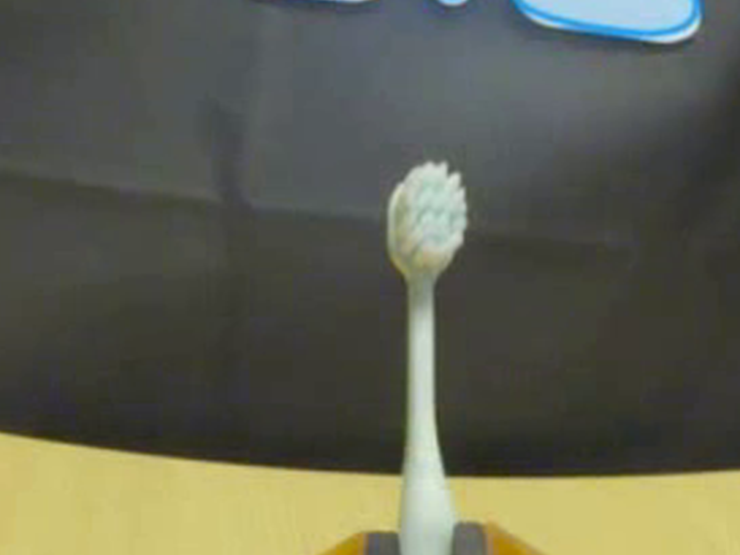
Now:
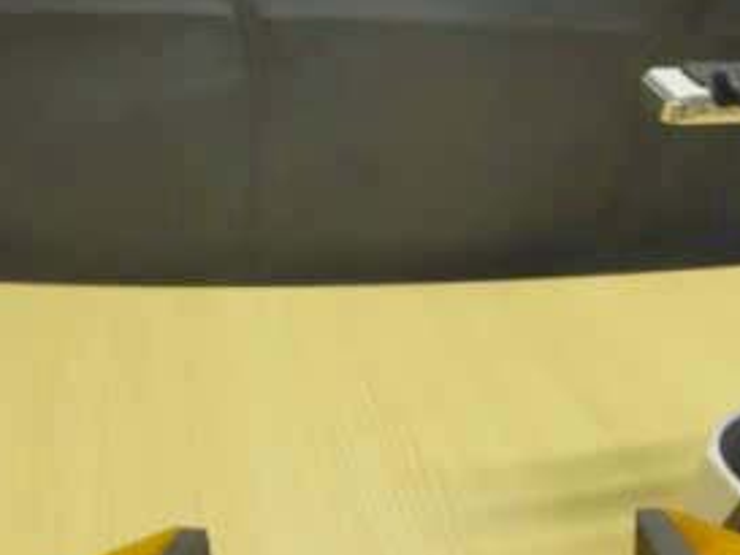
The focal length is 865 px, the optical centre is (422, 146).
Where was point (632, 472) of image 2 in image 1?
out of view
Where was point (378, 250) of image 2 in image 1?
[345, 439]
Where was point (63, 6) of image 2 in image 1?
[58, 171]
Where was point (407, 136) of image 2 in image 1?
[384, 330]
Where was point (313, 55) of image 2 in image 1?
[295, 243]
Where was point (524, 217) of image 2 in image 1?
[497, 417]
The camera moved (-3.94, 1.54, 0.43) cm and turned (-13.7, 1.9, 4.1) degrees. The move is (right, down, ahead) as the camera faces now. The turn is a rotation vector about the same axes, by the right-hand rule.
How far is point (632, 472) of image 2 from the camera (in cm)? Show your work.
Match in image 1: out of view, so can't triangulate
Estimated depth ≈ 44.2 cm
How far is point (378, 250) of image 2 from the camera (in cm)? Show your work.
Match in image 1: (345, 439)
Lens distortion: too large to triangulate
Estimated depth ≈ 78.5 cm
